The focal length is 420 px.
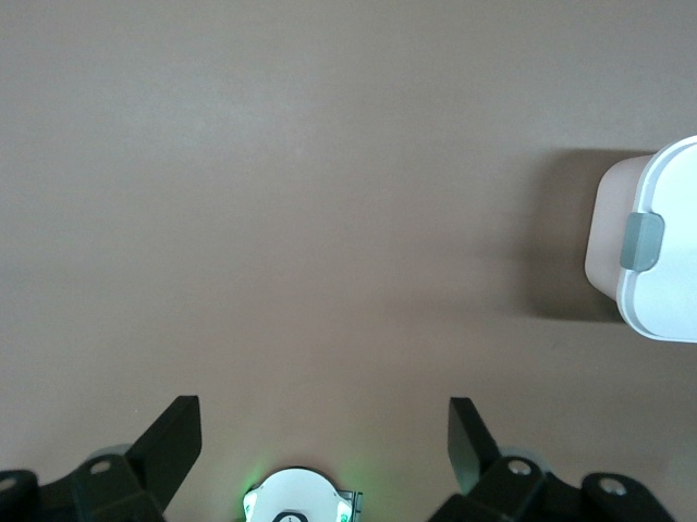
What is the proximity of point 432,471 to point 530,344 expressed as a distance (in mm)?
268

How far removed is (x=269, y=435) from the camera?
2.295ft

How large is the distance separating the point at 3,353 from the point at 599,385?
0.963 m

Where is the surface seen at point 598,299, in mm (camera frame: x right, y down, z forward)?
(371, 51, 630)

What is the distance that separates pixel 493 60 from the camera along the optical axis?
572 mm

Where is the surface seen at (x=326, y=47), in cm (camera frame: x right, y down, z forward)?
(-3.5, -29.9, 57.5)

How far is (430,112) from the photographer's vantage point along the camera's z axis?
0.588m

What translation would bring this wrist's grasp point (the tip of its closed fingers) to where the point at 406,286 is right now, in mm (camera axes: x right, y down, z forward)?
(93, -31, 474)

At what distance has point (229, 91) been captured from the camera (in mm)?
589

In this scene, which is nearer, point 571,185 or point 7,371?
point 571,185

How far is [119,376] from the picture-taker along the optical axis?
0.687m

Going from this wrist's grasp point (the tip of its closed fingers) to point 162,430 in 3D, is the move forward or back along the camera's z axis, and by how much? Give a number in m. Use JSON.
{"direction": "back", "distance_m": 0.039}

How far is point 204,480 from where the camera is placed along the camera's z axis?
2.369 ft

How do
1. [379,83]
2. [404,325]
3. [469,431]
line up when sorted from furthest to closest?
1. [404,325]
2. [379,83]
3. [469,431]

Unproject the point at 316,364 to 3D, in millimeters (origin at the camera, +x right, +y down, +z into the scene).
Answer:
(-56, 158, 670)

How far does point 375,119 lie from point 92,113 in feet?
1.338

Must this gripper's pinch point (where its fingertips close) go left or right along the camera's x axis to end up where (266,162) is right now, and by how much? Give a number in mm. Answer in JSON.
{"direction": "left", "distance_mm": 113}

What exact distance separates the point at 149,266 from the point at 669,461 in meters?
0.885

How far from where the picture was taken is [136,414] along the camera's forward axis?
2.298ft

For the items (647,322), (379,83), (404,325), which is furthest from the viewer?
(404,325)

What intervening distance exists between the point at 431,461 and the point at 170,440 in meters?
0.658

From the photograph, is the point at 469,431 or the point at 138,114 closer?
the point at 469,431

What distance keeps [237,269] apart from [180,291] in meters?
0.100

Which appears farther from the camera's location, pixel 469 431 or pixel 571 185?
pixel 571 185

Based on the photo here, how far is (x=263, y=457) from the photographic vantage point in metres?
0.709

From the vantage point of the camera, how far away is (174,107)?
1.955 feet

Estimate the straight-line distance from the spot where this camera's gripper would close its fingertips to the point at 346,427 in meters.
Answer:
0.565
